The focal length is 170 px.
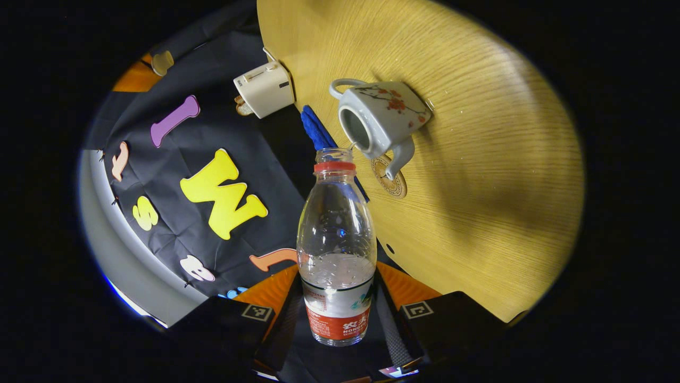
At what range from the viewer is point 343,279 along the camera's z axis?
0.088 meters

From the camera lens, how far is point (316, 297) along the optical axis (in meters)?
0.091

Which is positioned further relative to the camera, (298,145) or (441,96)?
(298,145)

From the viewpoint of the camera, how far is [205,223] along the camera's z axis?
562 millimetres

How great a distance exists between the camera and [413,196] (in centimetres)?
24.8

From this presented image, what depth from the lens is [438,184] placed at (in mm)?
173

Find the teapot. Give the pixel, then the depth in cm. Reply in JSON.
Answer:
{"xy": [380, 119], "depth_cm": 10.0}

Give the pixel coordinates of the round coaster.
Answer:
(389, 177)

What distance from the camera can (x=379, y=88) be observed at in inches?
4.07

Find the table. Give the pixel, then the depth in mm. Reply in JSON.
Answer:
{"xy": [478, 159], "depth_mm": 101}

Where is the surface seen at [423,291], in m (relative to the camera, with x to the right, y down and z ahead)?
(0.051, 0.068, 0.077)

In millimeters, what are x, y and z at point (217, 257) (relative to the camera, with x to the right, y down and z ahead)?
(-605, 365, 620)

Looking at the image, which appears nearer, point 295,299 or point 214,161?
point 295,299

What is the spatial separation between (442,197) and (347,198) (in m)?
0.142

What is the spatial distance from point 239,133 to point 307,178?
324 millimetres

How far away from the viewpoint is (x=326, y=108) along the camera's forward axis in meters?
0.341

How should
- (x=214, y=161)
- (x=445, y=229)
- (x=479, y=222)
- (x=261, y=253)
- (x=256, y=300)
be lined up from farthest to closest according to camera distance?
(x=261, y=253)
(x=214, y=161)
(x=445, y=229)
(x=479, y=222)
(x=256, y=300)

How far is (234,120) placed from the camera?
1.629 ft

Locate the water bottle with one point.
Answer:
[336,250]

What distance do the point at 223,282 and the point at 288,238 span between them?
1.918ft

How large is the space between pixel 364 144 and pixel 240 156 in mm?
563
